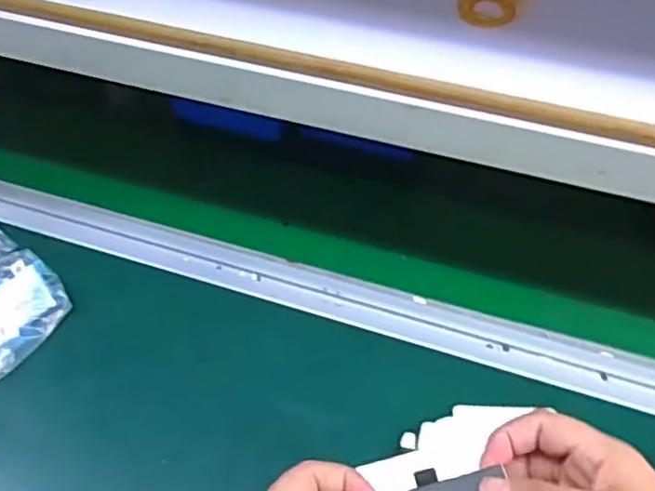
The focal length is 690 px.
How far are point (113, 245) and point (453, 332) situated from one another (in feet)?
0.99

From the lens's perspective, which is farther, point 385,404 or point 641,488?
point 385,404

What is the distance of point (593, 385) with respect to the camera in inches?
21.62

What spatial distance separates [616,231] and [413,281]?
0.18 metres

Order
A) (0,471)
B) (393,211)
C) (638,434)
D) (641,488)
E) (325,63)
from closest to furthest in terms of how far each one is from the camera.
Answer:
1. (641,488)
2. (325,63)
3. (0,471)
4. (638,434)
5. (393,211)

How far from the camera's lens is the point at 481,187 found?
62.1 cm

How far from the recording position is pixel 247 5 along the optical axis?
1.542 feet

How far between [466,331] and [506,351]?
35 millimetres

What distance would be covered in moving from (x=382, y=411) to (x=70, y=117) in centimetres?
41.2

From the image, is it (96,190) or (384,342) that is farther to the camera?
(96,190)

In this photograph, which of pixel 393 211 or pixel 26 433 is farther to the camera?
pixel 393 211

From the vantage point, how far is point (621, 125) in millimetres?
396

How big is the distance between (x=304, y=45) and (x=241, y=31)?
4.4 cm

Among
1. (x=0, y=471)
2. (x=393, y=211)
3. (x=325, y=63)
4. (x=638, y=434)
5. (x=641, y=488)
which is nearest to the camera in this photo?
(x=641, y=488)

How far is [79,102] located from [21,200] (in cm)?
10.9

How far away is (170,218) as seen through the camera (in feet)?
2.11

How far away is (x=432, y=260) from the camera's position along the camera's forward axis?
0.62 meters

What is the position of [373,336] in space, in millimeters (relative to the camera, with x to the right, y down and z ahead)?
(37, 73, 556)

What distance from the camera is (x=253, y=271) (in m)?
0.60

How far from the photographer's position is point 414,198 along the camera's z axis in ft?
2.03

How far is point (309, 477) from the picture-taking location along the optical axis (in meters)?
0.35

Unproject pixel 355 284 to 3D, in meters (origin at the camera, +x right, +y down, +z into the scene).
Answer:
(0.024, 0.033, 0.594)

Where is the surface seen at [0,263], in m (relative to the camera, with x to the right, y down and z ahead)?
(-0.276, 0.015, 0.566)
